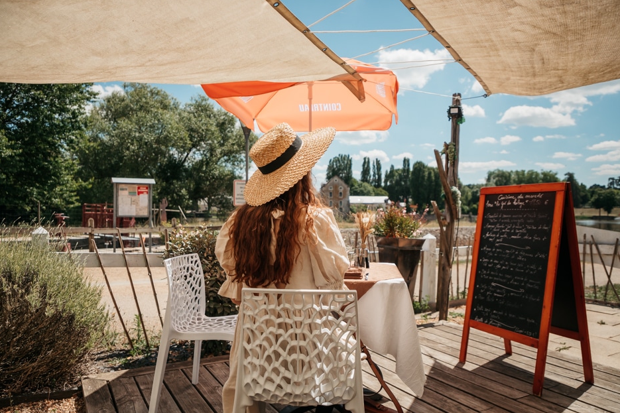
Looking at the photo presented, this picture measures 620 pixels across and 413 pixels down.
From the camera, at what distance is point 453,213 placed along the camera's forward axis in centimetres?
481

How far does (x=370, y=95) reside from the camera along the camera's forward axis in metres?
4.17

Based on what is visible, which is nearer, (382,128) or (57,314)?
(57,314)

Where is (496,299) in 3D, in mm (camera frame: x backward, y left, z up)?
(-3287, -1470, -730)

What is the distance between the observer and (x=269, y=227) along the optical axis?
6.07ft

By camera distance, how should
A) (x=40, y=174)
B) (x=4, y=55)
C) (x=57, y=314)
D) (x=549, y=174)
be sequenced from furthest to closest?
(x=549, y=174), (x=40, y=174), (x=57, y=314), (x=4, y=55)

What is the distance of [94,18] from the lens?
7.17 feet

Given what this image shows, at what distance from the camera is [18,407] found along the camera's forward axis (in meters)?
2.78

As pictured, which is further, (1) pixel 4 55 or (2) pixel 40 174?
(2) pixel 40 174

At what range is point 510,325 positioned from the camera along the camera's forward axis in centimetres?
312

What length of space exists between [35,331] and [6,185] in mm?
17126

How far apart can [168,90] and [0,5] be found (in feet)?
108

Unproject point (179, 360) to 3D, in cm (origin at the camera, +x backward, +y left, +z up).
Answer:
(-361, 113, -134)

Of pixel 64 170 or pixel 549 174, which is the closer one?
pixel 64 170

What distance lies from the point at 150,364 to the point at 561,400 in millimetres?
3113

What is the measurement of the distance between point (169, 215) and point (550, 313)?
26.1 m

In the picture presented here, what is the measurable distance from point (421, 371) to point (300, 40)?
2140 millimetres

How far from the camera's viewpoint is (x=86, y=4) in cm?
205

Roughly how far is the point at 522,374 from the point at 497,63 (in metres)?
2.31

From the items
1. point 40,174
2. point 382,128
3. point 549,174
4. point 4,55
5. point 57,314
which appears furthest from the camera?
point 549,174

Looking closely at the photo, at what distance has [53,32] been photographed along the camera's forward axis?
2272 mm

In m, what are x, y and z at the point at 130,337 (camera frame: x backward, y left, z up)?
(-3.98, 1.72, -1.26)

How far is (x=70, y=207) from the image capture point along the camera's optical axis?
2205 centimetres
